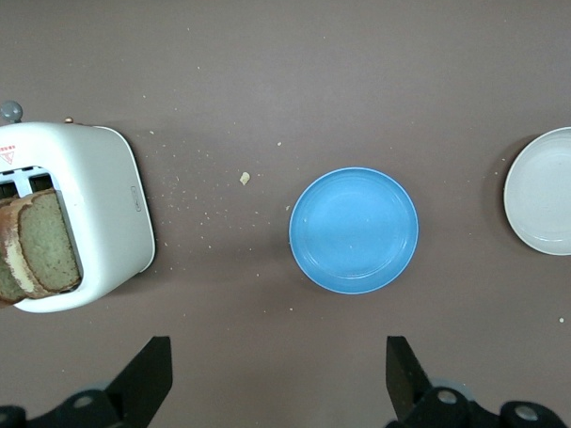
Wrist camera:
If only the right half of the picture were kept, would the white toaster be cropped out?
Yes
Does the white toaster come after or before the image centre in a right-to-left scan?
After
